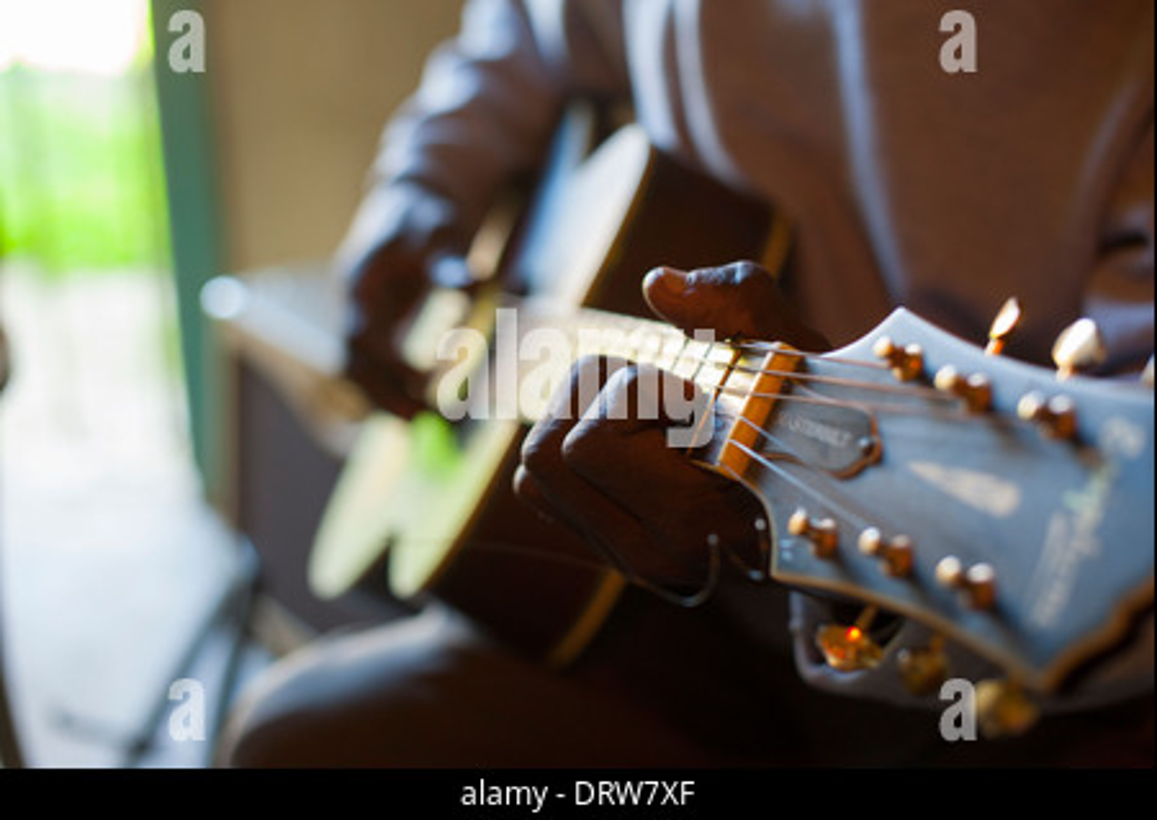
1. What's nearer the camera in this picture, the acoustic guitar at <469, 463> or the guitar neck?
the guitar neck
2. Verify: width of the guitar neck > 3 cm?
yep
